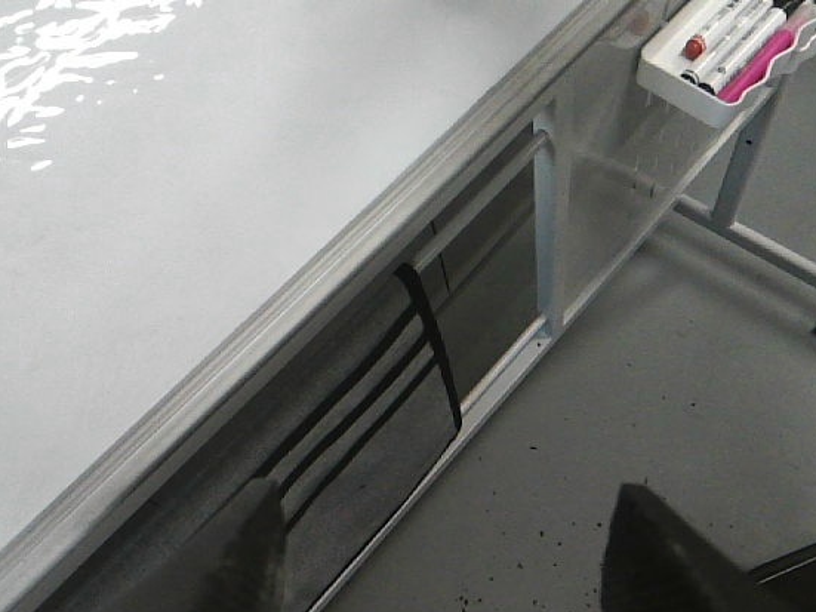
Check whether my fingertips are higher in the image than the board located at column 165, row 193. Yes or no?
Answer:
no
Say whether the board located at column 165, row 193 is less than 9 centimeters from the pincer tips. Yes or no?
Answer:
no
